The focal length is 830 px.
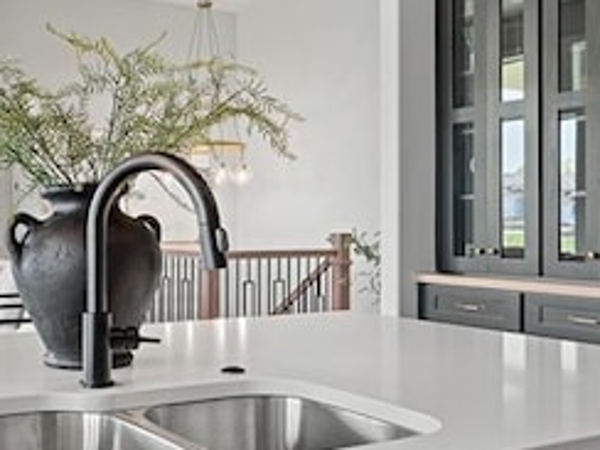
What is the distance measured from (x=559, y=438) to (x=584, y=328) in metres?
2.47

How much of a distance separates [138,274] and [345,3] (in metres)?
5.96

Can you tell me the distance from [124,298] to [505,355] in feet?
2.46

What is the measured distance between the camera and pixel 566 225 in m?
3.59

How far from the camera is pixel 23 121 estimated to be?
1436 millimetres

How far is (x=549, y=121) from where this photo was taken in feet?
11.9

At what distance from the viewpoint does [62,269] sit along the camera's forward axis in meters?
1.40

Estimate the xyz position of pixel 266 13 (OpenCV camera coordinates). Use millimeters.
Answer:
(-336, -2016, 7947)

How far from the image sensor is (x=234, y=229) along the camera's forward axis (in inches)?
319

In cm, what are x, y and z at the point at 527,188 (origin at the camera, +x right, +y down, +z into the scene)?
(90, -16, 371)

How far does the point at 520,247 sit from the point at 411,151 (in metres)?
0.66

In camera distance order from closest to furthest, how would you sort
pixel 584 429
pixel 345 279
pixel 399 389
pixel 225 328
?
pixel 584 429 → pixel 399 389 → pixel 225 328 → pixel 345 279

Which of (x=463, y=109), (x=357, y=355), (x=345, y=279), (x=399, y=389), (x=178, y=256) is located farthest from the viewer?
(x=178, y=256)

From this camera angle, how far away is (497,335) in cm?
200

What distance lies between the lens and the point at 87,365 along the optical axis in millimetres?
1285

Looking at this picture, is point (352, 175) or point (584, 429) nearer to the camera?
point (584, 429)

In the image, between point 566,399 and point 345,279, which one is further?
point 345,279

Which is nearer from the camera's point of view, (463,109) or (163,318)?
(463,109)

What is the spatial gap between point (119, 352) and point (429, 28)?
3010 millimetres

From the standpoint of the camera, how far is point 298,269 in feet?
22.5

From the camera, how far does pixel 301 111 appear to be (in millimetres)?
7408

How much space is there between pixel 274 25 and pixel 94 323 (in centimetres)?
687

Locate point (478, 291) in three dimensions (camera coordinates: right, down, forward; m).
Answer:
(0.73, 0.28, 3.83)
